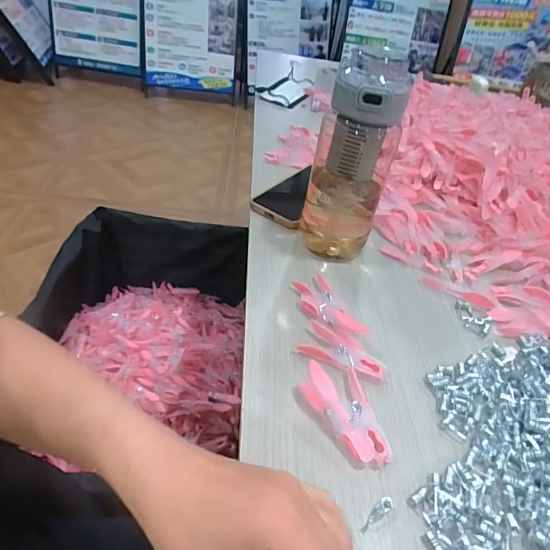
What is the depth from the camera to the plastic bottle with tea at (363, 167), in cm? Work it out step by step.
Edges: (381, 48), (328, 258)
Physical size across the view ≈ 22.7 cm
Size in the image = √((381 - 328)² + (258 - 48)²) = 217 px
Focal length ≈ 420 px
Distance from the camera = focal length · physical size / size in the image = 420 · 22.7 / 217 = 43.9 cm
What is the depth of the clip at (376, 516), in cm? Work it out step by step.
Edges: (392, 499), (360, 530)
Physical size across the view ≈ 2.9 cm
Size in the image = √((392 - 360)² + (530 - 499)²) = 45 px
Distance from the camera = focal length · physical size / size in the image = 420 · 2.9 / 45 = 27.1 cm
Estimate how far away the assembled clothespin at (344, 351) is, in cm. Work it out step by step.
Edges: (298, 345), (384, 377)
Physical size across the view ≈ 8.1 cm
Size in the image = √((384 - 298)² + (377 - 345)²) = 92 px
Distance from the camera = focal length · physical size / size in the image = 420 · 8.1 / 92 = 37.0 cm
